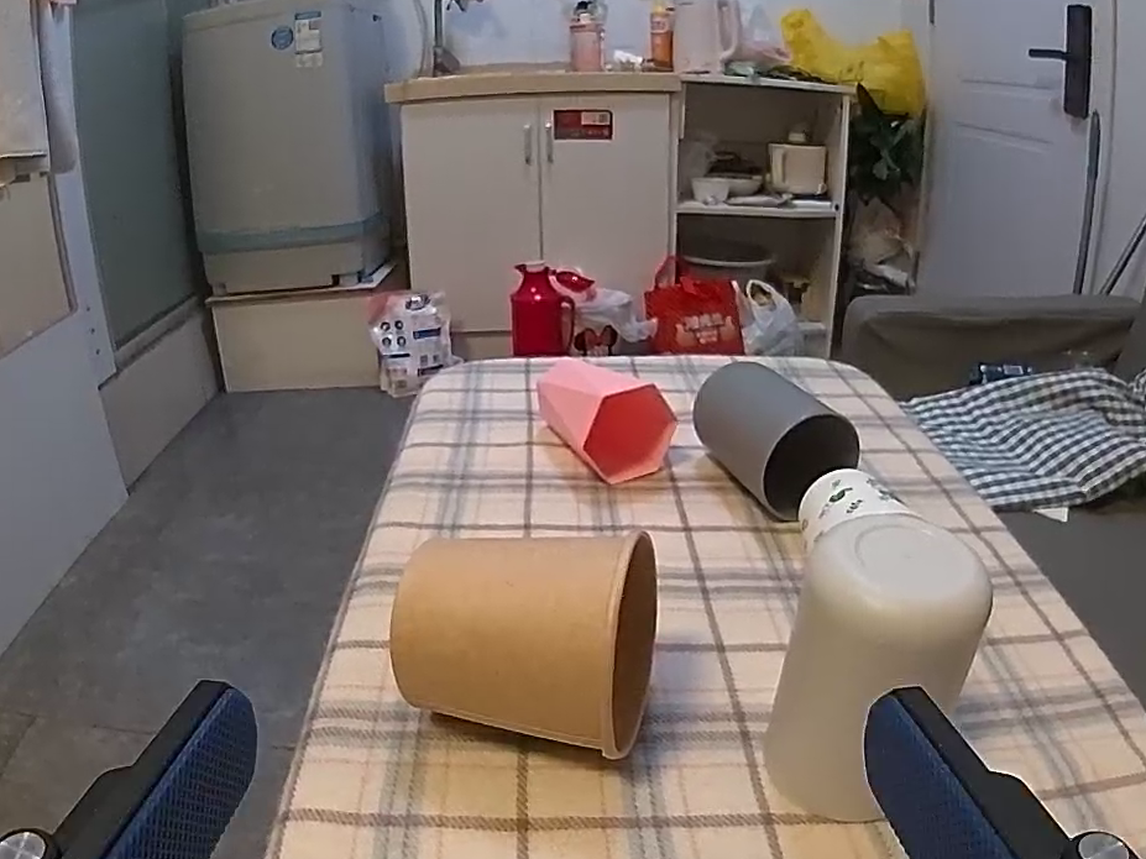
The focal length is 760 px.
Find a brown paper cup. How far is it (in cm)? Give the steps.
Pixel: (534, 637)
Endpoints: (522, 539), (522, 733)
Apparent span = 733 - 539 = 194 px
Physical span ~ 7.3 cm
Distance = focal length * physical span / apparent span = 760 * 7.3 / 194 = 28.6 cm
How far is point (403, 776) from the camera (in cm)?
28.5
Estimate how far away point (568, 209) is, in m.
1.913
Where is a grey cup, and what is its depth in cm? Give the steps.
Pixel: (760, 425)
Endpoints: (730, 473), (809, 394)
Apparent span = sqrt((809 - 730)**2 + (473 - 394)**2) = 112 px
Physical span ~ 6.8 cm
Distance = focal length * physical span / apparent span = 760 * 6.8 / 112 = 46.1 cm
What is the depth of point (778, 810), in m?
0.268
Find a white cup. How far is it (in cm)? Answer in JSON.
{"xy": [843, 497], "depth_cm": 36.2}
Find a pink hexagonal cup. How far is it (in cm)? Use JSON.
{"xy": [617, 419], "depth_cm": 47.7}
